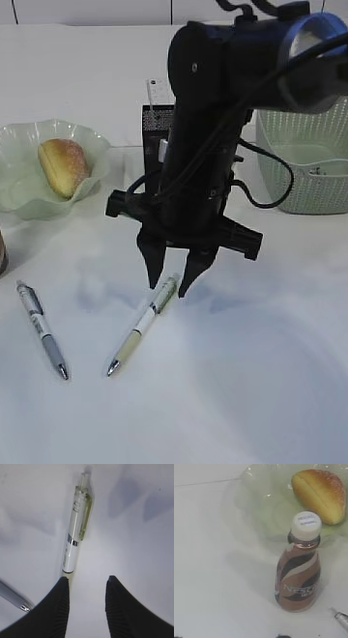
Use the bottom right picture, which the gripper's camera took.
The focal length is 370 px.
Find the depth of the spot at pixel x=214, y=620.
about 51.7 centimeters

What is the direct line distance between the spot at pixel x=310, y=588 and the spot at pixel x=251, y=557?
about 13.8 centimeters

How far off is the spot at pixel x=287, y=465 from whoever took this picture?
about 67.6 centimeters

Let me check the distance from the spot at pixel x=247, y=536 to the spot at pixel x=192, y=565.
about 10.6 centimeters

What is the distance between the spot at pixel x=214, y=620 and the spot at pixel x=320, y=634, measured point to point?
about 14.7 centimeters

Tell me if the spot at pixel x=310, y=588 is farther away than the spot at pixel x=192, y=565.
nope

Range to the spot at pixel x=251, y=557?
about 58.8 centimeters

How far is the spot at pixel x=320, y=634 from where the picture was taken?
about 50.9 centimeters

